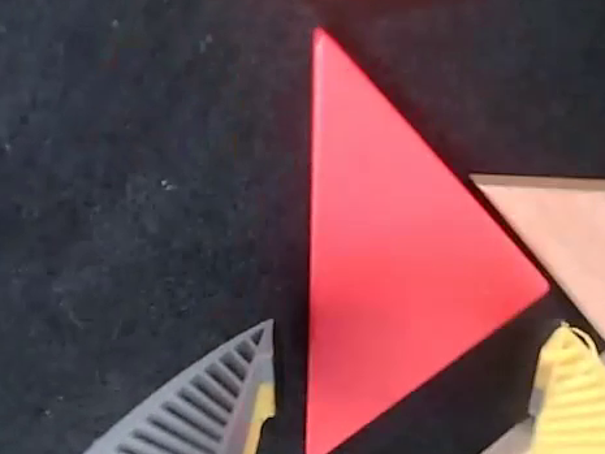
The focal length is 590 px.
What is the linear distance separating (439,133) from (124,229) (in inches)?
2.57

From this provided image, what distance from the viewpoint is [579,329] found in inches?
5.10

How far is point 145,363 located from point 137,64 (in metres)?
0.065

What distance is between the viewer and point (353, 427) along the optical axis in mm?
138

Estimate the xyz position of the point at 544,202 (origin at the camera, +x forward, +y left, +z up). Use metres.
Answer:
(0.116, -0.047, 0.005)

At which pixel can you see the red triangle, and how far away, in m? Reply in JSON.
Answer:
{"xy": [393, 258], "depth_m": 0.121}

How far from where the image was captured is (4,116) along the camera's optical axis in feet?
0.370

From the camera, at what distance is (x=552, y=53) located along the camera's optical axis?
0.354ft

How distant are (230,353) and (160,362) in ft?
0.085

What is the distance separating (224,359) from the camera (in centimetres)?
11.4

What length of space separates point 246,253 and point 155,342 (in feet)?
0.099

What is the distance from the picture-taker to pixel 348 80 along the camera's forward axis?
108 millimetres

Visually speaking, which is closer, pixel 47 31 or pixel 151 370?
pixel 47 31

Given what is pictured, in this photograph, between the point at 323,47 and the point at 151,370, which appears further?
the point at 151,370

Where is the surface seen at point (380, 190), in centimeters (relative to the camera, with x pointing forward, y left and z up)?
(11.6, -1.5, 0.7)

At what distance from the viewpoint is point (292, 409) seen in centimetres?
13.7

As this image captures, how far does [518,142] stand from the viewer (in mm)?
114
